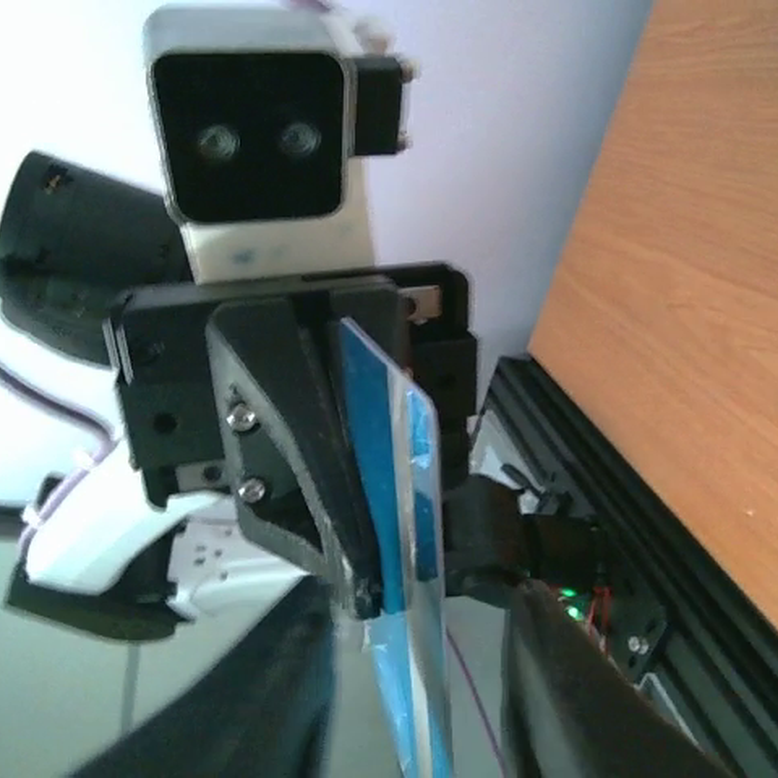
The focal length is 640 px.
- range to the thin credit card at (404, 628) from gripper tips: 0.7 centimeters
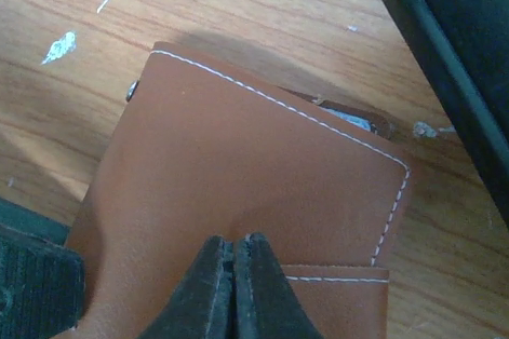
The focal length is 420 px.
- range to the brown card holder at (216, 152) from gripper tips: 2.6 centimeters
